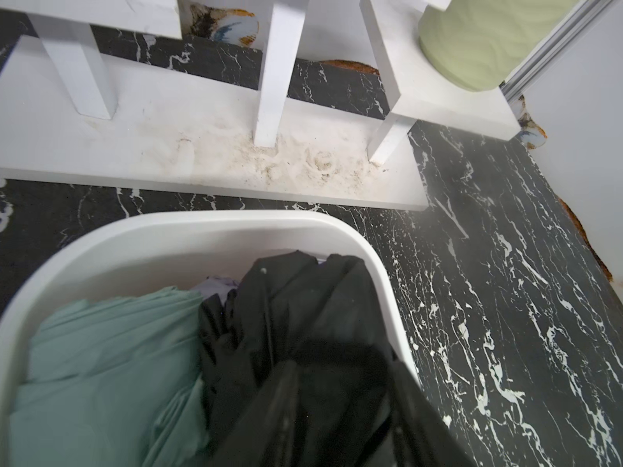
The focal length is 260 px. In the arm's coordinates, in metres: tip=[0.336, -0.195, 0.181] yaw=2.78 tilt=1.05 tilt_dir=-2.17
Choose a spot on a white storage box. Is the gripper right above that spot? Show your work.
White storage box: at (148, 251)
Going straight down, the gripper lands at: (271, 385)
Error right in the picture ≈ -0.086 m
Error up in the picture ≈ 0.051 m
Picture right, in the arm's axes = (cos(yaw), sin(yaw)) = (cos(2.78), sin(2.78)) = (-0.935, 0.354)
Picture up, in the arm's axes = (-sin(yaw), cos(yaw)) = (-0.354, -0.935)
Move = error right * picture right + error up * picture up = -0.086 * (-0.935, 0.354) + 0.051 * (-0.354, -0.935) = (0.062, -0.078) m
Goal = tip + move = (0.336, -0.195) + (0.062, -0.078) = (0.398, -0.273) m
Distance to move = sqrt(0.062^2 + (-0.078)^2) = 0.100 m
Lined up (within 0.02 m)? 0.100 >= 0.02, so no
